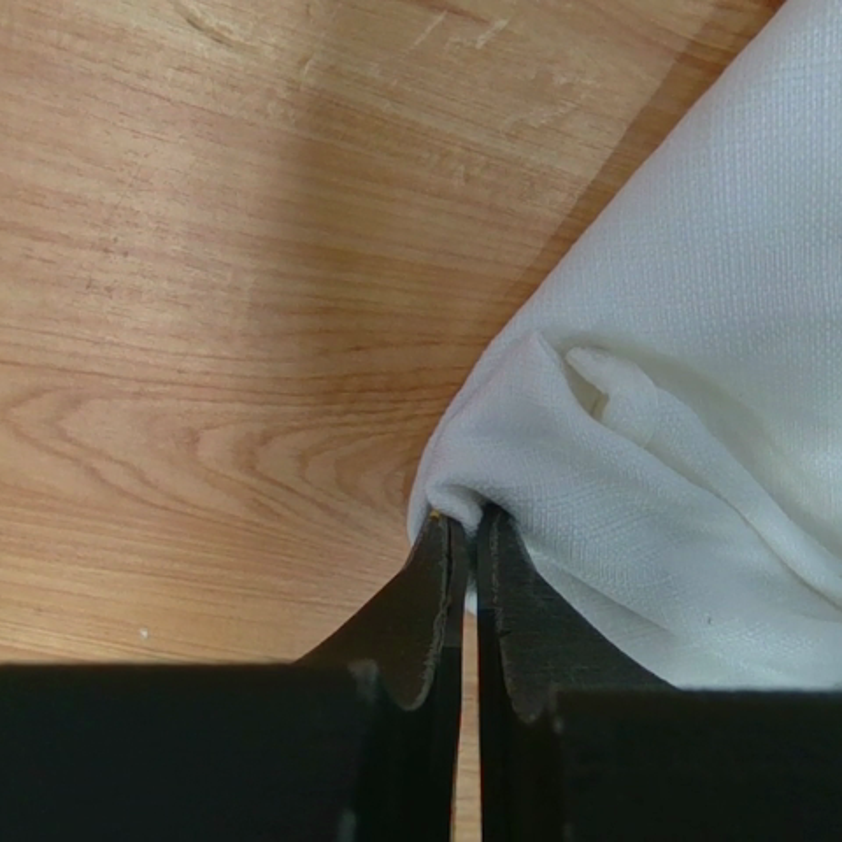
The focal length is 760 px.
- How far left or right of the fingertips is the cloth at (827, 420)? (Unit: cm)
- Right by 7.1 cm.
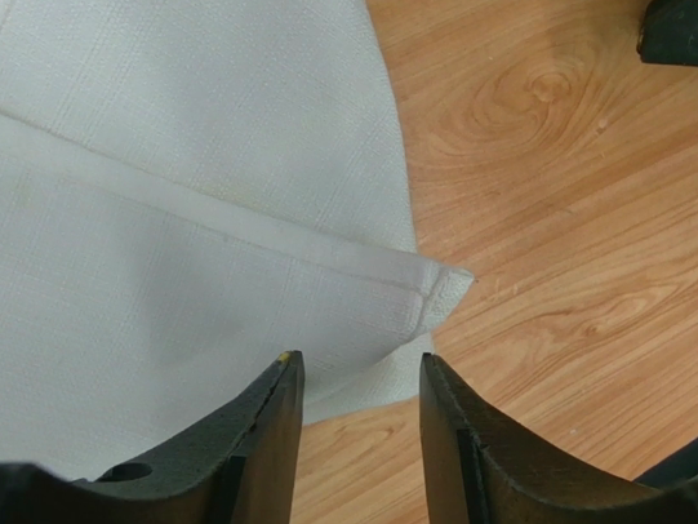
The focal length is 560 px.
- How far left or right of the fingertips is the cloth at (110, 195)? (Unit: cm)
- Left by 6.9 cm.
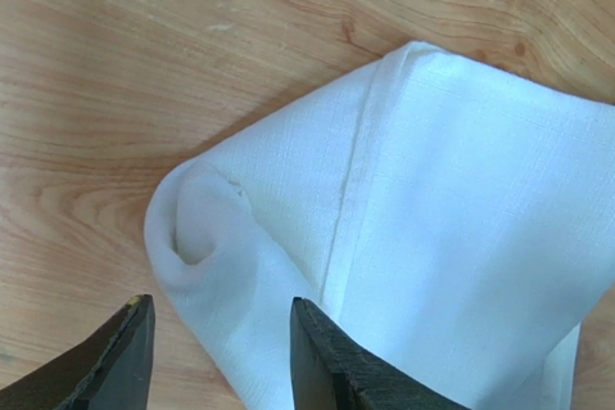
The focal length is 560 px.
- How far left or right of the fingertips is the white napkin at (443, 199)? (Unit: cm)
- Right by 8.3 cm.
